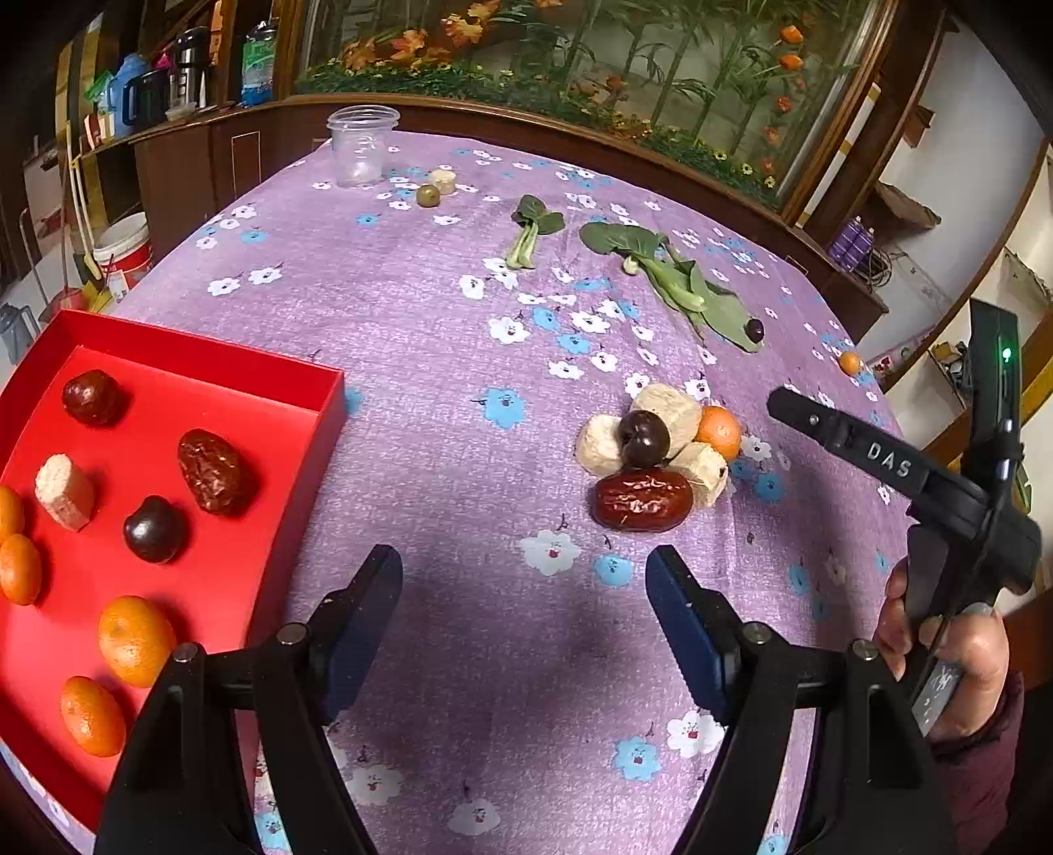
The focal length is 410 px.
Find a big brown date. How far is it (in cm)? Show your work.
Position in the image: (645, 500)
Opposite edges: (641, 469), (641, 531)
Apparent size = 531 - 469 = 62 px
Real size ≈ 2.9 cm
Depth = focal length × real size / apparent size = 410 × 2.9 / 62 = 19.2 cm
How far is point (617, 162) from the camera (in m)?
1.004
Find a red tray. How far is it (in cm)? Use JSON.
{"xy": [280, 408], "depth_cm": 17.5}
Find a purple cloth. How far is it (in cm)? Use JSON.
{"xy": [524, 713], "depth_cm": 13.2}
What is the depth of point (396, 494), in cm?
17.3
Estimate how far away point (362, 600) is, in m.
0.083
